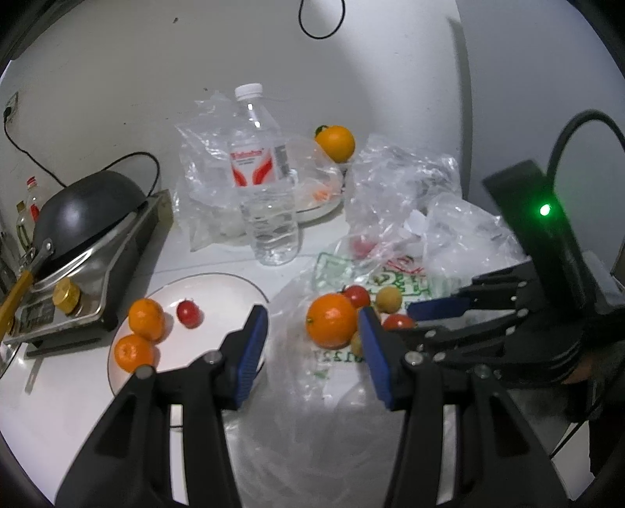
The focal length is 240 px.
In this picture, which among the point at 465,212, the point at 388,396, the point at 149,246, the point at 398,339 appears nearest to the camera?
the point at 388,396

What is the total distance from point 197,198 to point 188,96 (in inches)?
13.41

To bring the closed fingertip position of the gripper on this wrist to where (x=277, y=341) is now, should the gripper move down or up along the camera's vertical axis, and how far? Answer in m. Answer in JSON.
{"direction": "down", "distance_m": 0.025}

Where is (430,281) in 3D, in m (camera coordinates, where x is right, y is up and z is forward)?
(0.132, -0.032, 0.239)

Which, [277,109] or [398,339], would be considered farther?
[277,109]

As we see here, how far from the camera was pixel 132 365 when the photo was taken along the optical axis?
149 mm

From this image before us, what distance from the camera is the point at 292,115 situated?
52.8cm

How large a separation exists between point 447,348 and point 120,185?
526 millimetres

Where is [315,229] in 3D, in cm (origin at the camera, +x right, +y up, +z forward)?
(0.7, 3.7, 38.1)

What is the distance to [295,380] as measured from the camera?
0.146 meters

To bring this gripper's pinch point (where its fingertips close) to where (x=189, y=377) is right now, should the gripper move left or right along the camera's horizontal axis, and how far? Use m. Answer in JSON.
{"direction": "left", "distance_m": 0.040}

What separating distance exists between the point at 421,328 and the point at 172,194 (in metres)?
0.611

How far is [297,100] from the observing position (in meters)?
0.512

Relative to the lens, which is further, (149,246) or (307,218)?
(149,246)

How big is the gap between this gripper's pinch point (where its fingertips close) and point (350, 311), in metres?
0.061

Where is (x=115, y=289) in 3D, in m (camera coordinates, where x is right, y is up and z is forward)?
(-0.256, -0.049, 0.234)

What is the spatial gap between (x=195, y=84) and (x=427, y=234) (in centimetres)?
57.9

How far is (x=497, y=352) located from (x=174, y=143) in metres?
0.656

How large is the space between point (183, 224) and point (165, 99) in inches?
14.22

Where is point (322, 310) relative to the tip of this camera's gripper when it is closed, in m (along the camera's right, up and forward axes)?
(0.009, -0.010, 0.050)

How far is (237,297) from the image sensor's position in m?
0.232

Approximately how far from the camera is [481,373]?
61mm

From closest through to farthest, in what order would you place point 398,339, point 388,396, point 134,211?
point 388,396
point 398,339
point 134,211

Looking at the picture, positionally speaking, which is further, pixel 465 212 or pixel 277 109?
pixel 277 109

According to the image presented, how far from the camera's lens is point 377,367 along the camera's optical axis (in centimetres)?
8.1

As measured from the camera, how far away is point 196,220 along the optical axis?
13.78 inches

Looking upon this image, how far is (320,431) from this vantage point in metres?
0.129
